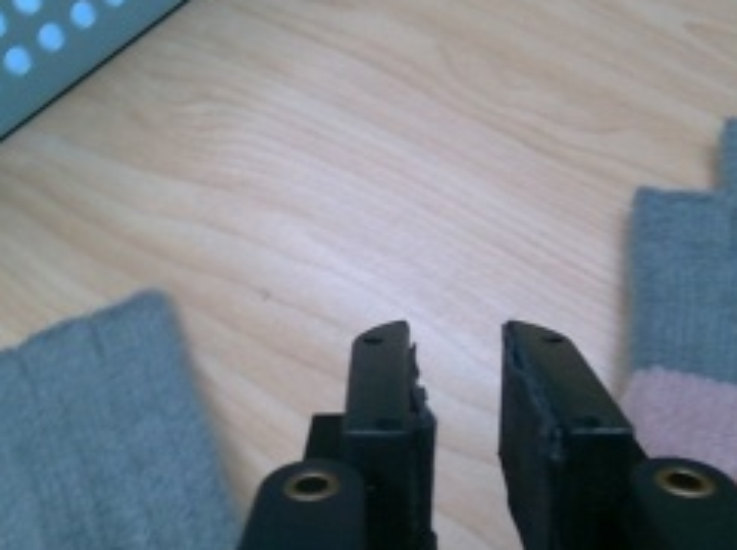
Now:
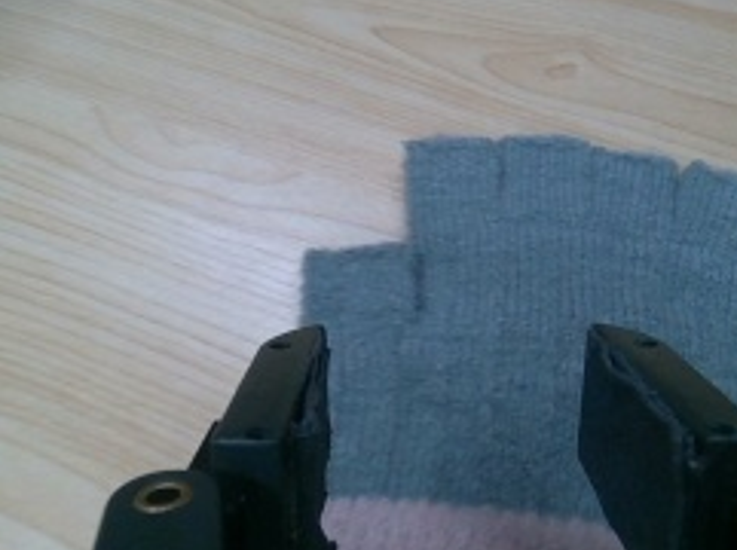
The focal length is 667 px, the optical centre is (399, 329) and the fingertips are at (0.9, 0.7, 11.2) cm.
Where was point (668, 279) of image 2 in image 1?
out of view
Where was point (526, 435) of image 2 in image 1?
out of view
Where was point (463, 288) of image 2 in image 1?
out of view
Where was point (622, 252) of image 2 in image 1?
out of view
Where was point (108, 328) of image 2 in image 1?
[451, 219]
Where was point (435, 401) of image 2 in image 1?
out of view
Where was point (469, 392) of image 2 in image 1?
out of view
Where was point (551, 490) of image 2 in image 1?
out of view
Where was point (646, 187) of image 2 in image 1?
out of view
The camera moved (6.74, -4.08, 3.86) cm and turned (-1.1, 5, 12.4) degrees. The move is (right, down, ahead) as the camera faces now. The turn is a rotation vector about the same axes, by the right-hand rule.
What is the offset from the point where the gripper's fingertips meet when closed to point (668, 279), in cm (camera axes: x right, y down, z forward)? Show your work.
Match in image 1: out of view, so can't triangulate
Estimated depth ≈ 15.9 cm
Right of the camera = (x − centre x) × depth / focal length = (668 − 399) × 15.9 / 667 = 6.4 cm
Down from the camera = (y − centre y) × depth / focal length = (279 − 329) × 15.9 / 667 = -1.2 cm
Offset = (right, down, depth) − fingertips = (6.4, -1.2, 15.9) − (0.9, 0.7, 11.2) = (5.5, -1.9, 4.7) cm
Would the fingertips close on that exact spot? no
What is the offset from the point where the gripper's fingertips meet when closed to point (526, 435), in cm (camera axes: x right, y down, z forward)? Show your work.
Match in image 1: out of view, so can't triangulate
Estimated depth ≈ 13.2 cm
Right of the camera = (x − centre x) × depth / focal length = (526 − 399) × 13.2 / 667 = 2.5 cm
Down from the camera = (y − centre y) × depth / focal length = (435 − 329) × 13.2 / 667 = 2.1 cm
Offset = (right, down, depth) − fingertips = (2.5, 2.1, 13.2) − (0.9, 0.7, 11.2) = (1.6, 1.4, 2.0) cm
Would the fingertips close on that exact spot? no
